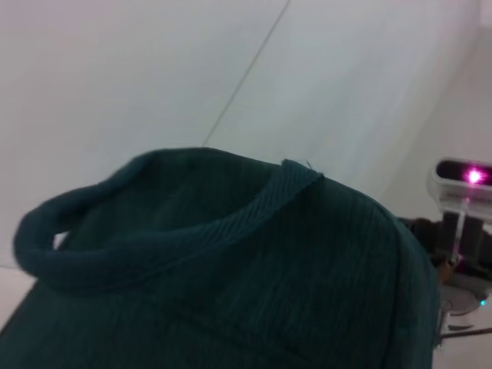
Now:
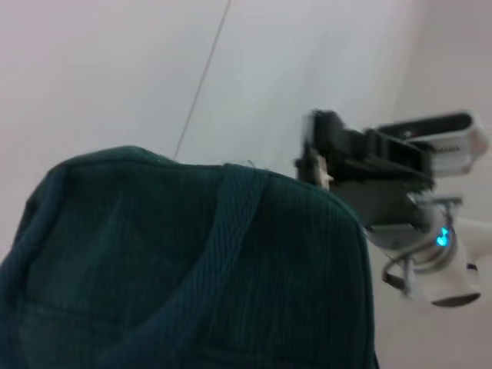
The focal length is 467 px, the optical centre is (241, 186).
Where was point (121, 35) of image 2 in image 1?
[175, 20]
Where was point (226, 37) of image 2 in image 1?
[271, 39]
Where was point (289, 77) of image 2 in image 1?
[322, 90]
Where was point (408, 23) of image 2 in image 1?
[444, 58]
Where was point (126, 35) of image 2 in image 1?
[179, 20]
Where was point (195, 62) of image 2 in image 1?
[237, 59]
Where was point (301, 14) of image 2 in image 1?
[346, 30]
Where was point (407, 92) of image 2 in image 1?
[429, 126]
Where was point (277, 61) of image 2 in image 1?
[313, 72]
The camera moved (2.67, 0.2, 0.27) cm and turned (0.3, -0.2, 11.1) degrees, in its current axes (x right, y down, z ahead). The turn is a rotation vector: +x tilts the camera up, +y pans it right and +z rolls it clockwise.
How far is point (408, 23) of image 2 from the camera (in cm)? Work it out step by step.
Same point in image 1: (444, 58)
Lens distortion: small
With the camera's turn undone = (444, 58) rotated by (-0.3, 0.2, -11.1) degrees = (417, 24)
Disparity in x = 417 - 408 = 9 px, too small to triangulate
Depth by eye ≈ 131.9 cm
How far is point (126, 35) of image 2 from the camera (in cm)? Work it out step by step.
Same point in image 1: (179, 20)
Lens distortion: small
With the camera's turn undone = (179, 20) rotated by (-0.3, 0.2, -11.1) degrees = (150, 38)
Disparity in x = 150 - 126 = 24 px
Pixels from centre = 150 - 241 = -91 px
Depth = (focal length · move right - pixels from centre · move ahead) / disparity = (467 · 2.67 - (-91) · 0.27) / 24 = (1246.89 - (-24.57)) / 24 = 1271.46 / 24 = 53.0 cm
